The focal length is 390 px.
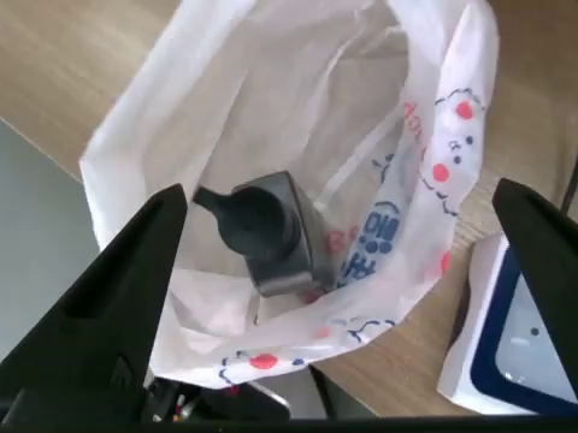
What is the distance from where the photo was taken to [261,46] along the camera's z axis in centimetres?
30.6

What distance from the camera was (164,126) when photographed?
304mm

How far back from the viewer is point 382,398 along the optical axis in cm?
27.0

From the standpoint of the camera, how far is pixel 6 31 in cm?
38.1

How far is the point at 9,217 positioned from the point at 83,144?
99.1 centimetres

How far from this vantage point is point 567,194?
0.846 feet

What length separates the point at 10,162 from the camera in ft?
3.815

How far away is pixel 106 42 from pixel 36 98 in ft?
0.259

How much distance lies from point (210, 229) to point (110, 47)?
0.190m

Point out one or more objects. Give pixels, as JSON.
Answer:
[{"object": "shopping bag", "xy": [283, 98]}]

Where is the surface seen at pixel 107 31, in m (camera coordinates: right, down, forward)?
(-0.161, -0.165, 0.357)

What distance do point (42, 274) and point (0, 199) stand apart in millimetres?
271

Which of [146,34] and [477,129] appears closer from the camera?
[477,129]

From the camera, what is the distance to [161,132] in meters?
0.304

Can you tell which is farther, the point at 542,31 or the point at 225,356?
the point at 542,31

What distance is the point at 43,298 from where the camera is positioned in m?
1.041

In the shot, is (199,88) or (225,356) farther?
(199,88)

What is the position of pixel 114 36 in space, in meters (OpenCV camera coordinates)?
(-0.154, -0.160, 0.354)
